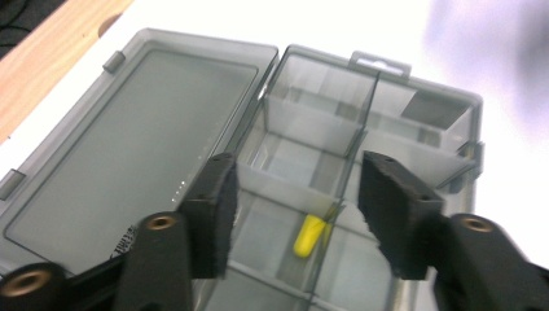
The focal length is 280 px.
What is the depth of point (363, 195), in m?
0.099
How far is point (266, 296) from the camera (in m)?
0.164
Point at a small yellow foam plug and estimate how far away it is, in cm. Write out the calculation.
Pixel: (313, 226)
Edges: (298, 255), (318, 216)
Size in the image = sqrt((318 - 298)^2 + (255 - 216)^2) = 44 px
Real size: about 2.6 cm
Distance from the camera = focal length * real size / size in the image = 280 * 2.6 / 44 = 16.5 cm
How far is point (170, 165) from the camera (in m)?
0.201
